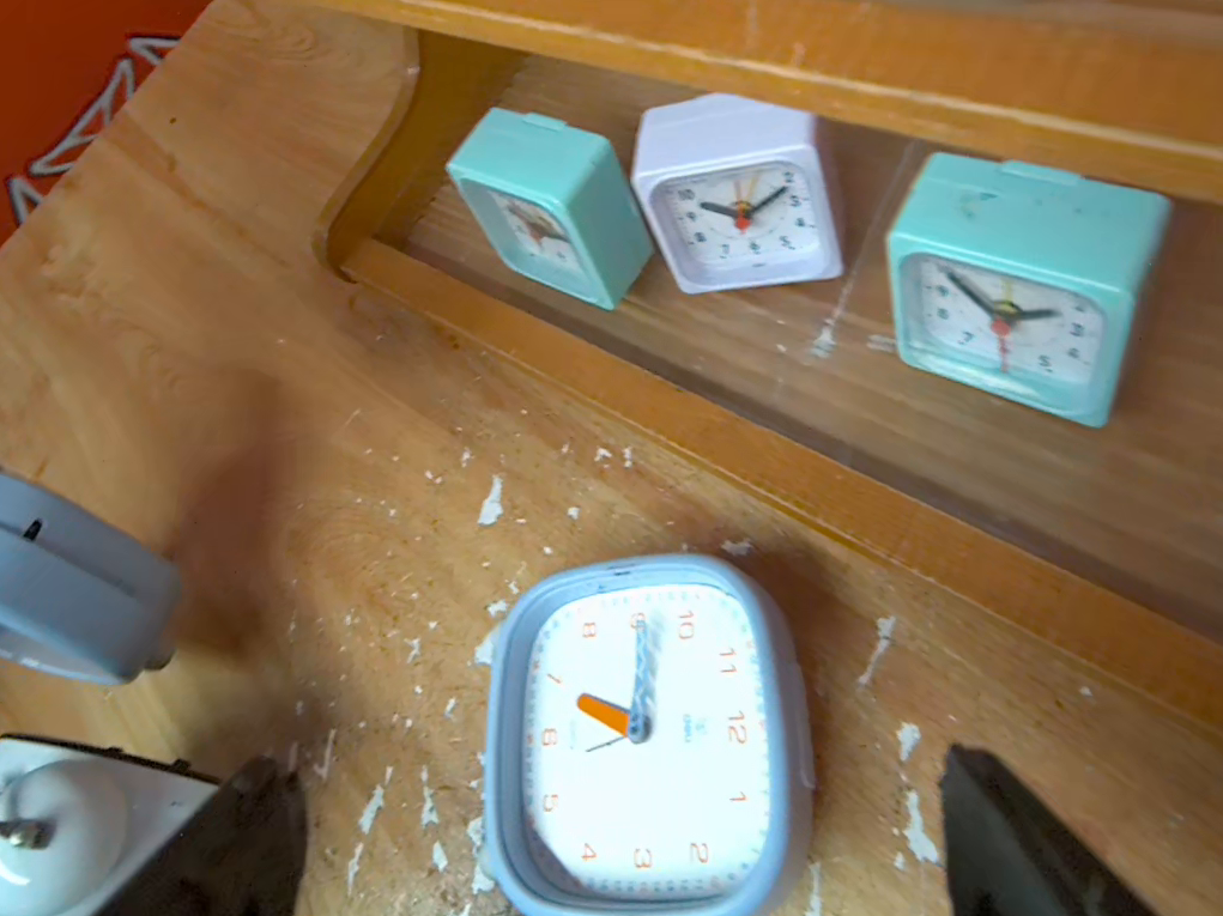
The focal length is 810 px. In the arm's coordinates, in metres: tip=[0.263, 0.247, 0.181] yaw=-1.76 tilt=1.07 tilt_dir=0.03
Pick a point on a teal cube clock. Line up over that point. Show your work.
Teal cube clock: pixel (1018, 247)
Spot straight below the gripper: (842, 850)
Offset right in the picture ≈ 0.073 m
Offset up in the picture ≈ 0.119 m
Picture right, in the arm's axes = (cos(yaw), sin(yaw)) = (cos(-1.76), sin(-1.76)) = (-0.188, -0.982)
Picture up, in the arm's axes = (-sin(yaw), cos(yaw)) = (0.982, -0.188)
Move = offset right × picture right + offset up × picture up = 0.073 × (-0.188, -0.982) + 0.119 × (0.982, -0.188) = (0.103, -0.094) m
Goal = tip + move = (0.263, 0.247) + (0.103, -0.094) = (0.366, 0.153) m
Length of the move = √(0.103² + (-0.094)²) = 0.139 m
Lined up before the move (within 0.02 m)? 0.139 ≥ 0.02, so no
